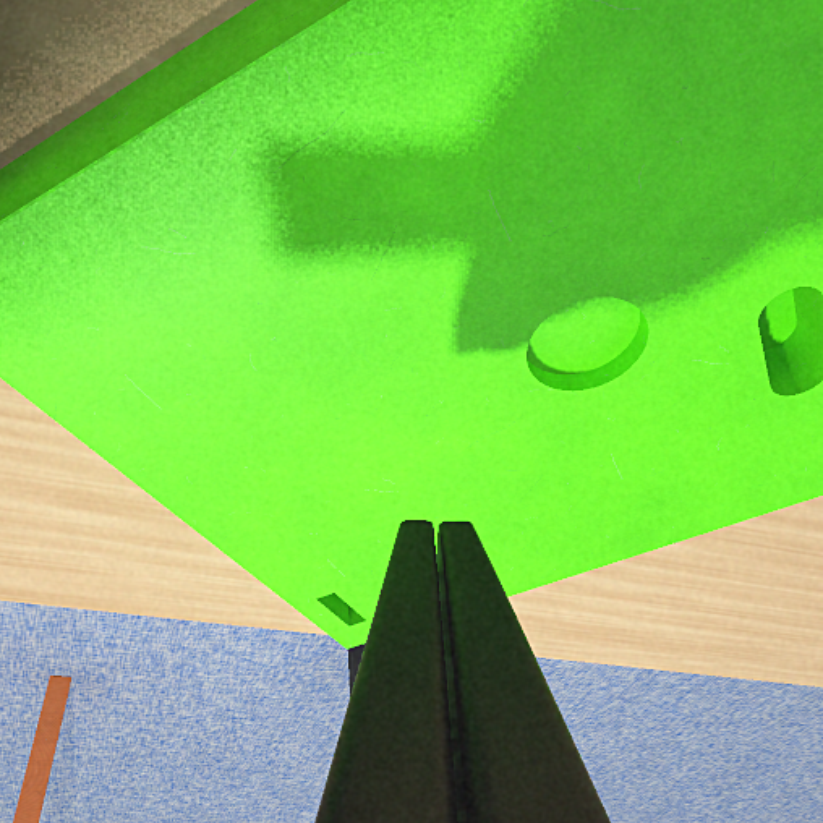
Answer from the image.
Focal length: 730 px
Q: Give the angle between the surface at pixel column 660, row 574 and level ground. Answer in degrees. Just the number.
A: 0
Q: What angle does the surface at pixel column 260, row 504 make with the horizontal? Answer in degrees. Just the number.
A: 0
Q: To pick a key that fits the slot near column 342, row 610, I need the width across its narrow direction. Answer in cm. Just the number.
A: 0.7
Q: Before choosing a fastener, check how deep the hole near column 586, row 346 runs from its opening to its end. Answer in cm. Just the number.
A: 0.6
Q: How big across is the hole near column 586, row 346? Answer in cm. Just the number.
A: 3.0
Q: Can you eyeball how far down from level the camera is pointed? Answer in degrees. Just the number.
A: 44
